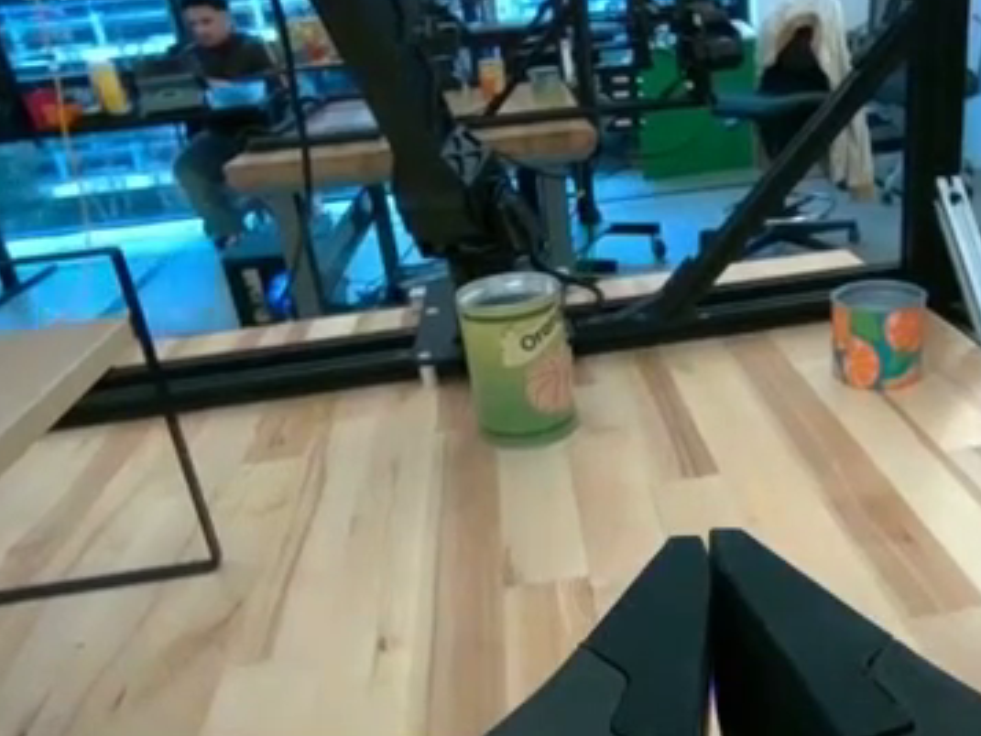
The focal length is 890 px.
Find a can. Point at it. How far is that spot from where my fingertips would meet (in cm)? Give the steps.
Where the fingertips would meet: pixel (702, 572), depth ≈ 11.0 cm
Can: pixel (509, 306), depth ≈ 55.6 cm
Forward = object depth - fingertip depth = 55.6 - 11.0 = 44.6 cm
Right of the fingertips ≈ -7.8 cm
Down from the fingertips ≈ -8.8 cm
Total distance = √(forward² + right² + down²) = √(44.6² + (-7.8)² + (-8.8)²) = 46.1 cm
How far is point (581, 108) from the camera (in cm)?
207.9
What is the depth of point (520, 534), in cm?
49.8
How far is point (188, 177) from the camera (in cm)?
344.4
